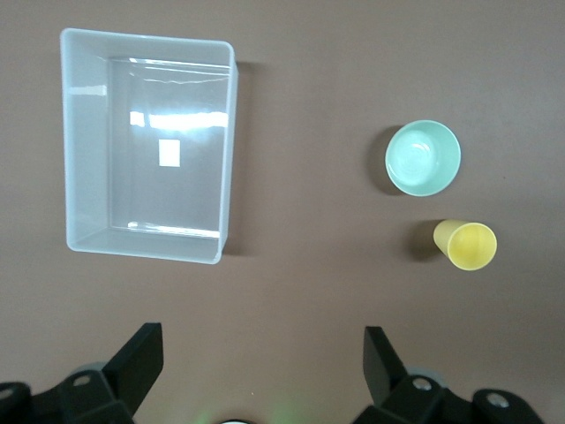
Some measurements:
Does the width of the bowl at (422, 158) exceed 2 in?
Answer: yes
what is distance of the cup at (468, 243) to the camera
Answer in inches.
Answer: 23.4 in
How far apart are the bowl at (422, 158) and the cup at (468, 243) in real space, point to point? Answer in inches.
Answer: 6.6 in
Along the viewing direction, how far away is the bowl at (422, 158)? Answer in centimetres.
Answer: 58.9 cm
